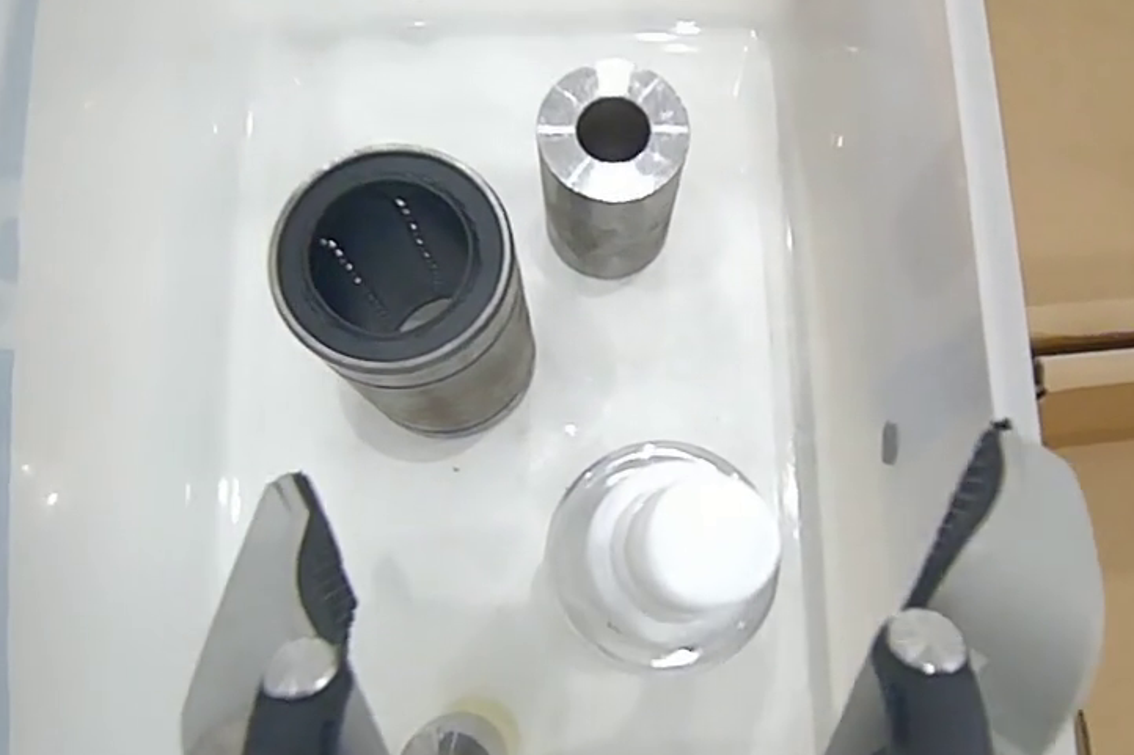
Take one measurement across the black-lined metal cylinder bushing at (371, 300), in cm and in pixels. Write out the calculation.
True span: about 4.8 cm
Edge pixels: (285, 318), (519, 271)
Apparent span = sqrt((519 - 285)^2 + (318 - 271)^2) = 239 px
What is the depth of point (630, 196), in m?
0.183
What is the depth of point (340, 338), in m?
0.152
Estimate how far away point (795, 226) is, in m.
0.236
